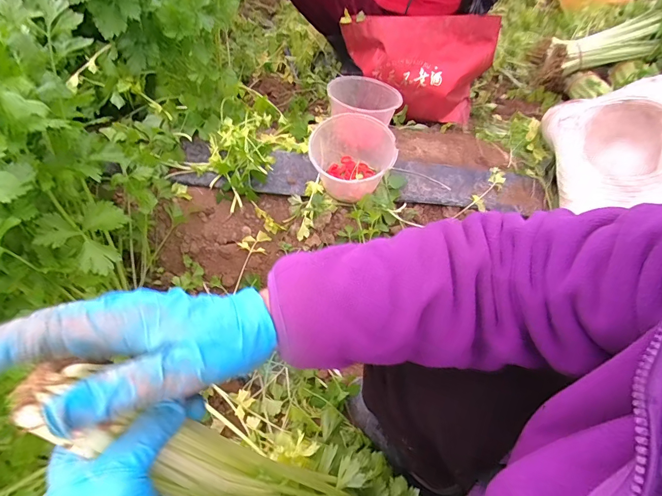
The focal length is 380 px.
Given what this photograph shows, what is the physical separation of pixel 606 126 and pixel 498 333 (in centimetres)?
80.9

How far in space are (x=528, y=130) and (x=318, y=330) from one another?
94.3 centimetres

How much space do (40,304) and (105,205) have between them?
143mm

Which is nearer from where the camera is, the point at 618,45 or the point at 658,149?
the point at 658,149

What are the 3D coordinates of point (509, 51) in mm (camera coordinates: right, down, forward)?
(687, -754, 1465)

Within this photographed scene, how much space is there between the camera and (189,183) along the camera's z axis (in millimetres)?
788

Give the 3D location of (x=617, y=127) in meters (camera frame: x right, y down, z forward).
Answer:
(0.622, -0.262, 0.825)

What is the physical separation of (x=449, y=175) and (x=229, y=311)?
2.289 ft

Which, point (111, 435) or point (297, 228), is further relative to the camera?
point (297, 228)

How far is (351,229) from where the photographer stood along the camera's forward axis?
75.8 centimetres

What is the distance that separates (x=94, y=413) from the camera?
179 mm

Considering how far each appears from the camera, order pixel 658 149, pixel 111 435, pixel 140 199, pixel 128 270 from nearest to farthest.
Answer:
pixel 111 435 < pixel 140 199 < pixel 128 270 < pixel 658 149

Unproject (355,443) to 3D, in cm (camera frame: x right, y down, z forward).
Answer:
(4.0, 32.3, 63.2)

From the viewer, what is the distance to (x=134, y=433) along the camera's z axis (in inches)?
8.20

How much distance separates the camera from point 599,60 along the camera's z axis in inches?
49.99

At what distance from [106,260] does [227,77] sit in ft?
1.842

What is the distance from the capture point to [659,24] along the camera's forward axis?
120.2cm

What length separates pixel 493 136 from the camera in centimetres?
95.7

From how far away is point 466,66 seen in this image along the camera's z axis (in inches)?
39.38

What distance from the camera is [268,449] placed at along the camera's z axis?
613 millimetres

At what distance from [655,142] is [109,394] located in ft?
3.416

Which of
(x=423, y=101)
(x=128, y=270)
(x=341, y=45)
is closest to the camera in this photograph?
(x=128, y=270)

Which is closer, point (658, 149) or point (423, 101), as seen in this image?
point (658, 149)
